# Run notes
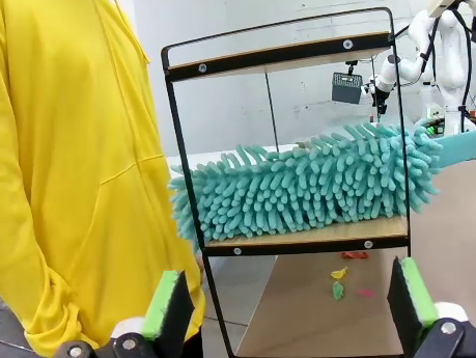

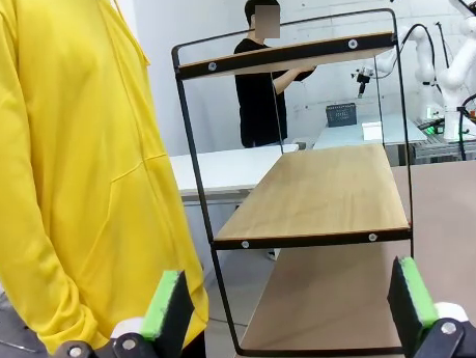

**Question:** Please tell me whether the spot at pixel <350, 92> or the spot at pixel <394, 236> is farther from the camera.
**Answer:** the spot at pixel <350, 92>

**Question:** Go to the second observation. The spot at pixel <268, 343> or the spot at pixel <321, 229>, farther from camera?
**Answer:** the spot at pixel <268, 343>

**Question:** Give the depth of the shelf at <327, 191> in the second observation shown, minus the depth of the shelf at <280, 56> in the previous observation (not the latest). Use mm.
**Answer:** 162 millimeters

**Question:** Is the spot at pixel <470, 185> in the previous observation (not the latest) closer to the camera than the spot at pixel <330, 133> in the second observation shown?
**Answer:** yes

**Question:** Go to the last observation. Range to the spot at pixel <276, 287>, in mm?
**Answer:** 563 millimeters

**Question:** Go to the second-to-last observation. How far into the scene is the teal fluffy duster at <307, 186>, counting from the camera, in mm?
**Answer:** 339 millimeters

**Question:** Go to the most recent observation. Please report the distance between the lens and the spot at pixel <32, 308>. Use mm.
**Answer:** 391 millimeters

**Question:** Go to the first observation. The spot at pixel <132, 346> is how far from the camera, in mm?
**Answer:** 101 millimeters

